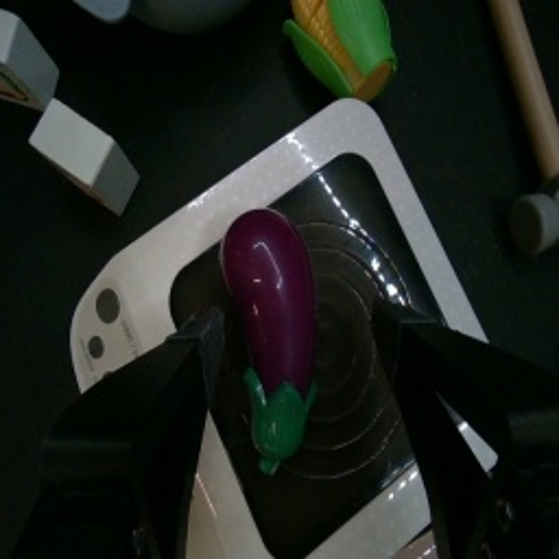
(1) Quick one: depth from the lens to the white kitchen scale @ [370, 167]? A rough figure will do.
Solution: about 16 cm
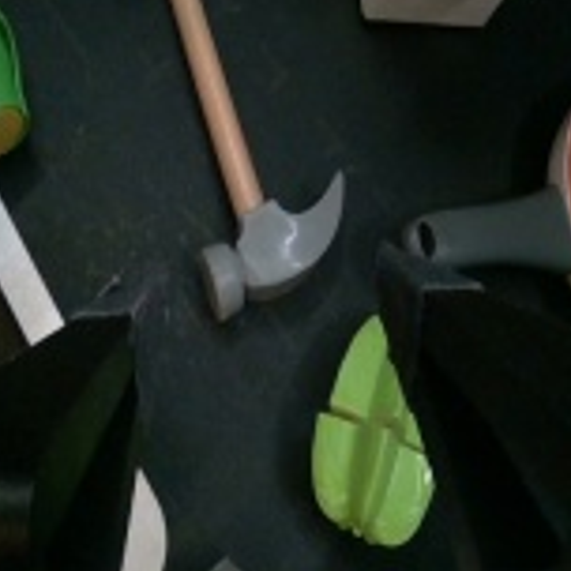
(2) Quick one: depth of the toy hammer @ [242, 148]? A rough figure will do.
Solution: about 26 cm
